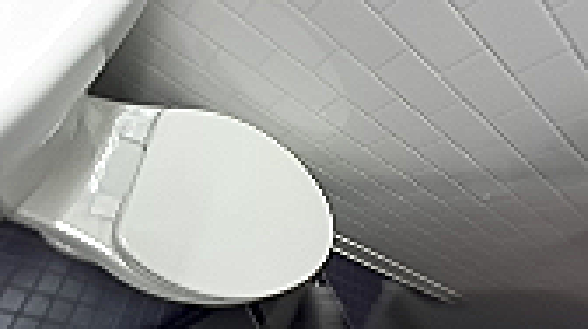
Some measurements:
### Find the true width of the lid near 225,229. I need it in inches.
Approximately 16.6 inches.

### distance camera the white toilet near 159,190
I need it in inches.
About 21.6 inches.

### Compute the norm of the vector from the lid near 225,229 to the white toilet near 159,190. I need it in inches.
They're about 5.5 inches apart.

